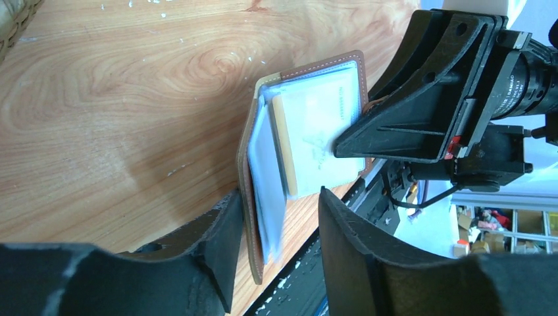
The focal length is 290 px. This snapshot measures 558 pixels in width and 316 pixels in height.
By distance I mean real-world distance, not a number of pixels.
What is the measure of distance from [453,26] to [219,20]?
6.07 inches

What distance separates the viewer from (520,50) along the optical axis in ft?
0.561

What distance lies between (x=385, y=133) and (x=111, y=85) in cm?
17.5

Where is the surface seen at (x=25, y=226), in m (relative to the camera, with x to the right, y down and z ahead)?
(-0.108, 0.027, 0.117)

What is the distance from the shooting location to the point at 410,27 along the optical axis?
215 mm

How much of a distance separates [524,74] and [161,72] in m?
0.243

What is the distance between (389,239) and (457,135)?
16.1cm

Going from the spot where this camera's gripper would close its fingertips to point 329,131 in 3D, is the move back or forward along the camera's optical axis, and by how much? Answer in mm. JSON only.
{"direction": "forward", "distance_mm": 52}

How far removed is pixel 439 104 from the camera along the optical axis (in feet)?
0.657

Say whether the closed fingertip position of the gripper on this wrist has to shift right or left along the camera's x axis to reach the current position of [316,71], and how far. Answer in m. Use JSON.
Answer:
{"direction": "right", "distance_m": 0.022}

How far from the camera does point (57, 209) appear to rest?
12.5 cm

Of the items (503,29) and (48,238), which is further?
(503,29)

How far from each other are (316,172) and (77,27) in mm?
160

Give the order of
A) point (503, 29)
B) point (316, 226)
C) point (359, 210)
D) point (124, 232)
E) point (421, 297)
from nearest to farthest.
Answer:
1. point (421, 297)
2. point (124, 232)
3. point (503, 29)
4. point (316, 226)
5. point (359, 210)

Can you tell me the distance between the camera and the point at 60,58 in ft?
0.416

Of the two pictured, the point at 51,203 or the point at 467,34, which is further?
the point at 467,34

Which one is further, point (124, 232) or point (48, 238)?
point (124, 232)

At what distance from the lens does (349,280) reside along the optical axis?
8.2 centimetres

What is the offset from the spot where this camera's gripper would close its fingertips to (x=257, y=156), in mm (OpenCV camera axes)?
(-13, -20, 1)

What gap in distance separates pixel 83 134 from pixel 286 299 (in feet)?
0.643

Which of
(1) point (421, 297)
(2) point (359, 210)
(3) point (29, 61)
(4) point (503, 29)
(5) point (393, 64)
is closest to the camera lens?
(1) point (421, 297)

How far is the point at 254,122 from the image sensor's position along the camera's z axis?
154 millimetres

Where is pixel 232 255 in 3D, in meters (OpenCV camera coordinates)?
(-0.021, 0.038, 0.114)

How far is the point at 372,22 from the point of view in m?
0.389

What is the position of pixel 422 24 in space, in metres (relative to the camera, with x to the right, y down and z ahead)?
(0.101, -0.099, 0.205)

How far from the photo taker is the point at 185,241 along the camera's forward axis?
0.079m

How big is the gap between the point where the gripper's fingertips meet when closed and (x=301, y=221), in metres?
0.117
